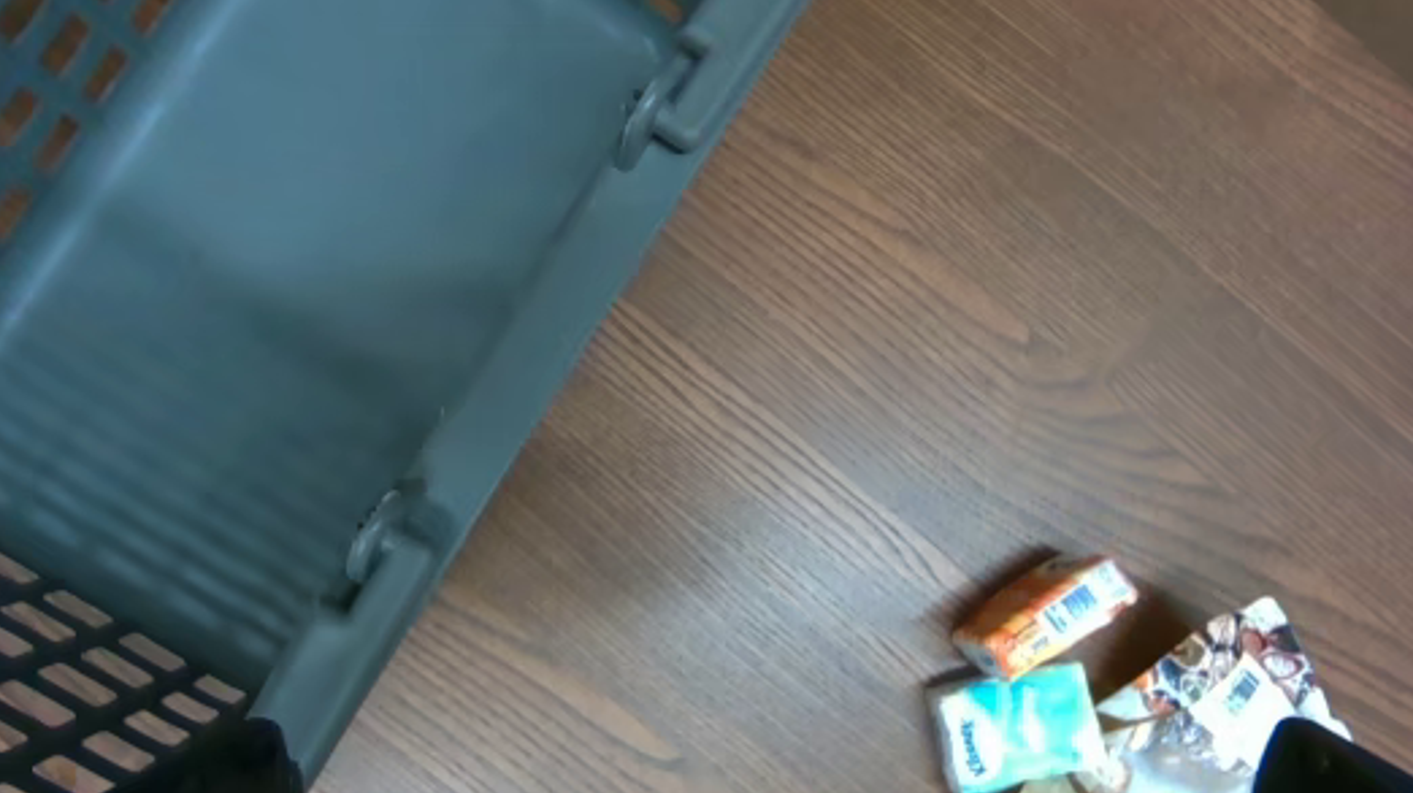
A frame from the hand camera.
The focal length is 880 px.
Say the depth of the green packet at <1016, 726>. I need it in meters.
That's 0.425 meters.
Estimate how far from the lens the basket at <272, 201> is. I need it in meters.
0.407 meters from the camera.
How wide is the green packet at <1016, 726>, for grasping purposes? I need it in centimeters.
I'd estimate 4.7 centimeters.
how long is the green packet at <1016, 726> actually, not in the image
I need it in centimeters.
Maybe 7.6 centimeters.
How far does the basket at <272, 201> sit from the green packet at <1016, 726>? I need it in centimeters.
Roughly 43.2 centimeters in a straight line.
